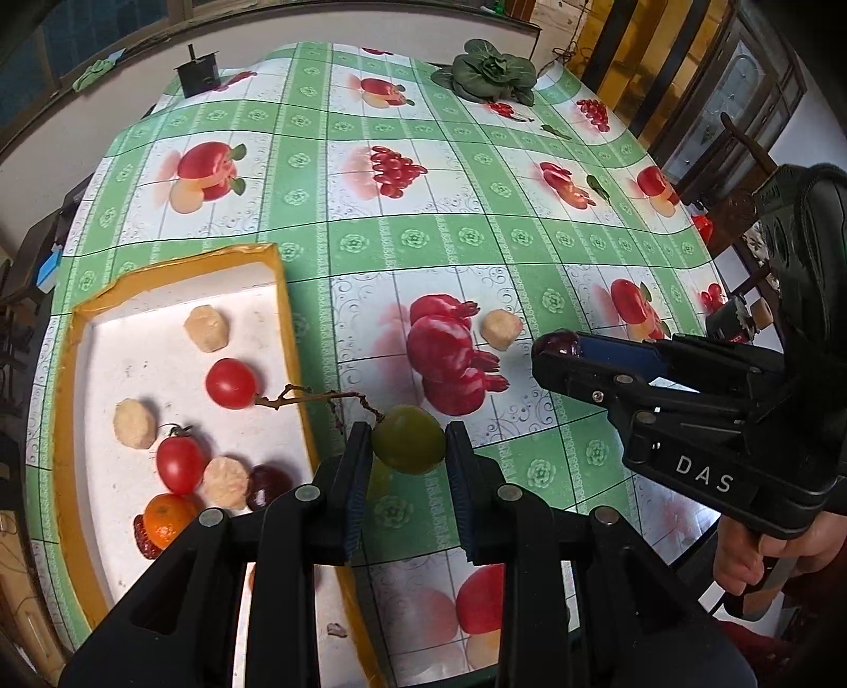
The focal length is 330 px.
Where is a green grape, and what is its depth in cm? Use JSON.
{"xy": [410, 443], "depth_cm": 10.9}
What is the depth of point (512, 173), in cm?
31.6
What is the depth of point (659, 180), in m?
0.34
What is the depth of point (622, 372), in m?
0.11
